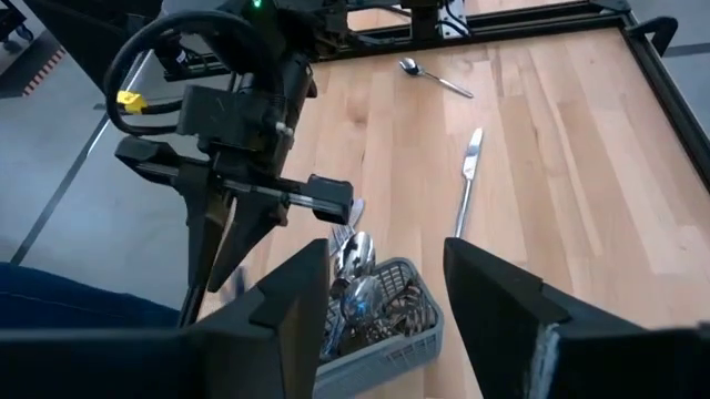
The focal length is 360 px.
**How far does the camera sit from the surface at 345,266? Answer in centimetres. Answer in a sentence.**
The distance from the camera to the surface at 345,266 is 36.5 cm.

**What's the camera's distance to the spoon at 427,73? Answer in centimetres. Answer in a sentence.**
The spoon at 427,73 is at a depth of 72.1 cm.

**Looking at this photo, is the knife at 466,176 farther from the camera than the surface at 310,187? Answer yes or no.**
yes

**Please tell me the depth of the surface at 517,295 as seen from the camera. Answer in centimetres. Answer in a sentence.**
Seen from the camera, the surface at 517,295 lies at a depth of 7.1 cm.

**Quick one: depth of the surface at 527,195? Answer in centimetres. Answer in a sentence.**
The surface at 527,195 sits 53.0 cm from the camera.

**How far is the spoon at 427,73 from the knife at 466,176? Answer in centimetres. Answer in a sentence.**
The spoon at 427,73 and the knife at 466,176 are 26.5 cm apart.

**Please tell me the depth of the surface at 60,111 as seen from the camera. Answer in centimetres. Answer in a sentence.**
The depth at the surface at 60,111 is 263.9 cm.

